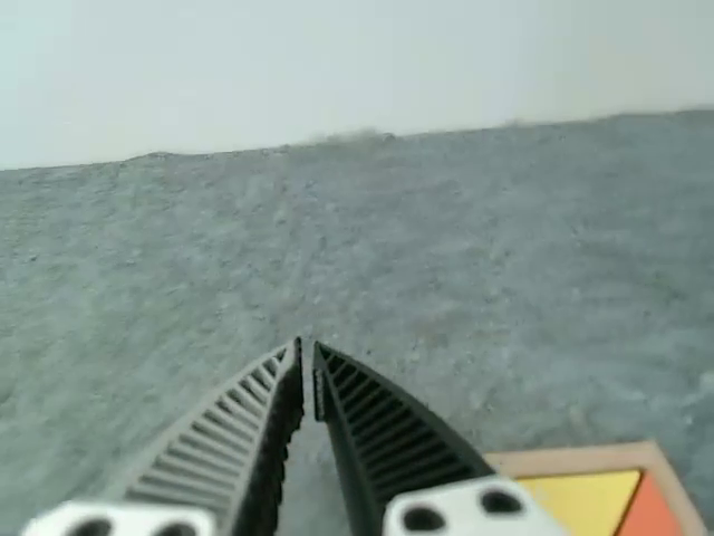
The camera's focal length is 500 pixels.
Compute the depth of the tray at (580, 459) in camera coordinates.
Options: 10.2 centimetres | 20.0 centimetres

20.0 centimetres

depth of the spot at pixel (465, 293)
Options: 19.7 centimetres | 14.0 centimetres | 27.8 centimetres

27.8 centimetres

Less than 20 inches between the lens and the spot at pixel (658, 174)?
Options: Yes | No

Yes

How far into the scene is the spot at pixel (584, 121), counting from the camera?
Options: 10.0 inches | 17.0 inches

17.0 inches

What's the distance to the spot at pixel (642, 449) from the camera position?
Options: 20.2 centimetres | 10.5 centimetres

20.2 centimetres

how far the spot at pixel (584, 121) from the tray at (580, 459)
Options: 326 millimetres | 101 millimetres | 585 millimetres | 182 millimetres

326 millimetres

